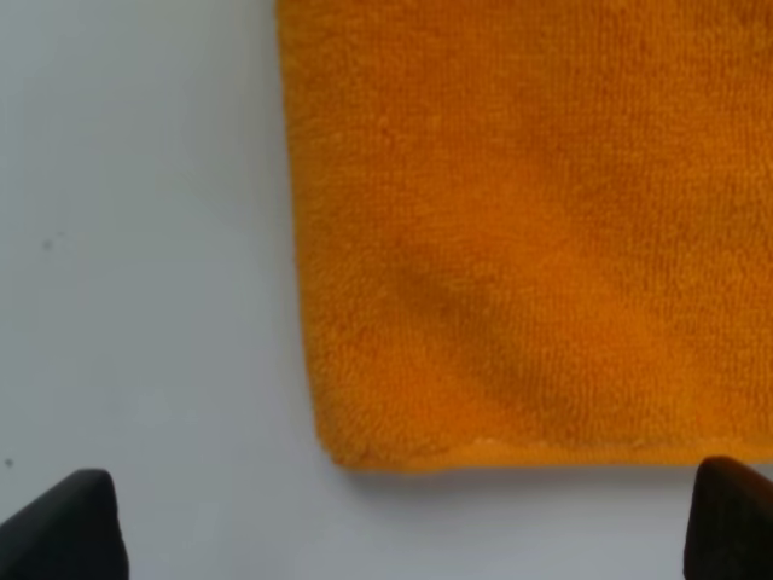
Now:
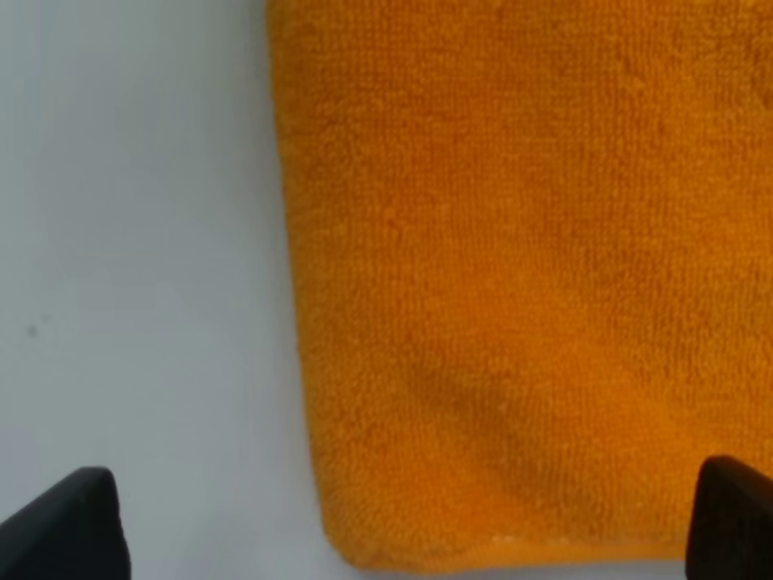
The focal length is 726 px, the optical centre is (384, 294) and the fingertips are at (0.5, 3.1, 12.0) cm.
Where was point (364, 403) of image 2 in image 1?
[355, 306]
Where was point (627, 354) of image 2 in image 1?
[607, 266]
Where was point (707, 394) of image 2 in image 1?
[684, 306]
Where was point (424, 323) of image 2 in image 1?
[414, 228]
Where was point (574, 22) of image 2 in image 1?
out of view
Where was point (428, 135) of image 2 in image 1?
[421, 49]
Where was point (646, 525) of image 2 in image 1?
[621, 428]
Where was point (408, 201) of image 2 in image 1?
[401, 111]
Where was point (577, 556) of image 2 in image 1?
[555, 458]
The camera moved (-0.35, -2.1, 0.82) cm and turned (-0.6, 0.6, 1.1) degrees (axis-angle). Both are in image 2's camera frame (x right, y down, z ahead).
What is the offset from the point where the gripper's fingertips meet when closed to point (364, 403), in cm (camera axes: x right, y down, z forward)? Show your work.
In image 1: (355, 306)
Lens distortion: small
Without the rotation = (355, 306) rotated by (0.6, -0.6, -1.1) degrees = (348, 299)
Disparity in y = 299 - 403 = -104 px
Pixels from centre = 299 - 294 = 5 px
Depth = (focal length · move down - pixels from centre · move ahead) / disparity = (726 · (-2.1) - 5 · 0.82) / (-104) = (-1524.6 - 4.1) / (-104) = -1528.7 / (-104) = 14.7 cm
Right of the camera = (x - centre x) · depth / focal length = (364 - 384) · 14.7 / 726 = -0.4 cm
Down from the camera = (y - centre y) · depth / focal length = (403 - 294) · 14.7 / 726 = 2.2 cm
Offset = (right, down, depth) - fingertips = (-0.4, 2.2, 14.7) - (0.5, 3.1, 12.0) = (-0.9, -0.9, 2.7) cm
Is that point where the fingertips would close? no
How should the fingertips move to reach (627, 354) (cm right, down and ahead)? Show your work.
In image 1: (607, 266)
Lens distortion: small
Without the rotation = (607, 266) rotated by (0.6, -0.6, -1.1) degrees = (598, 254)
Disparity in y = 254 - 354 = -100 px
Pixels from centre = 254 - 294 = -40 px
Depth = (focal length · move down - pixels from centre · move ahead) / disparity = (726 · (-2.1) - (-40) · 0.82) / (-100) = (-1524.6 - (-32.8)) / (-100) = -1491.8 / (-100) = 14.9 cm
Right of the camera = (x - centre x) · depth / focal length = (627 - 384) · 14.9 / 726 = 5.0 cm
Down from the camera = (y - centre y) · depth / focal length = (354 - 294) · 14.9 / 726 = 1.2 cm
Offset = (right, down, depth) - fingertips = (5.0, 1.2, 14.9) - (0.5, 3.1, 12.0) = (4.5, -1.9, 2.9) cm
Is that point where the fingertips would close? no
